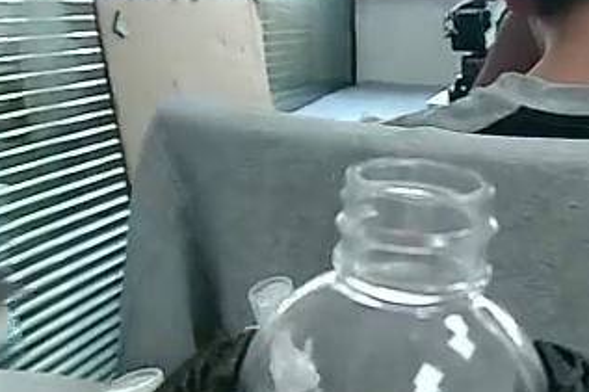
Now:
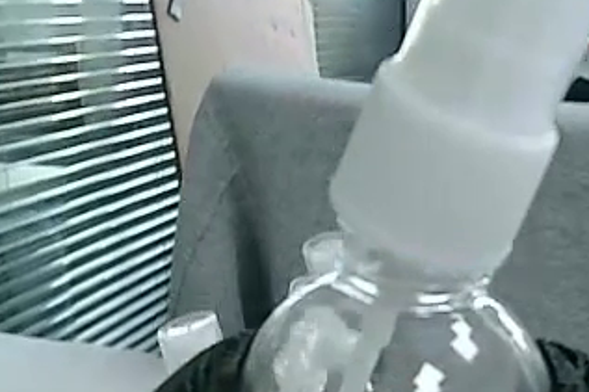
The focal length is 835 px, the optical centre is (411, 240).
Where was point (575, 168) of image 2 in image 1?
[518, 201]
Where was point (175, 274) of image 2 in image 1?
[126, 299]
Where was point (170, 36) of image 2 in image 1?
[116, 53]
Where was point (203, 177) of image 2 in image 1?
[152, 206]
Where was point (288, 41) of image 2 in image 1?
[237, 56]
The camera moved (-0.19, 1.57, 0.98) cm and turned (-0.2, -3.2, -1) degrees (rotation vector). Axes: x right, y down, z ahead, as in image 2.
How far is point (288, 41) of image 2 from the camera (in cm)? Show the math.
In image 1: (237, 56)
Lens distortion: small
Corrected for the turn = (237, 56) rotated by (0.2, 3.2, 1) degrees = (288, 52)
Disparity in y = 52 - 41 = 11 px
Pixels from centre = 52 - 240 = -188 px
Depth = (focal length · move down - pixels from centre · move ahead) / disparity = (835 · 1.57 - (-188) · 0.98) / 11 = (1310.95 - (-184.24)) / 11 = 1495.19 / 11 = 135.9 cm
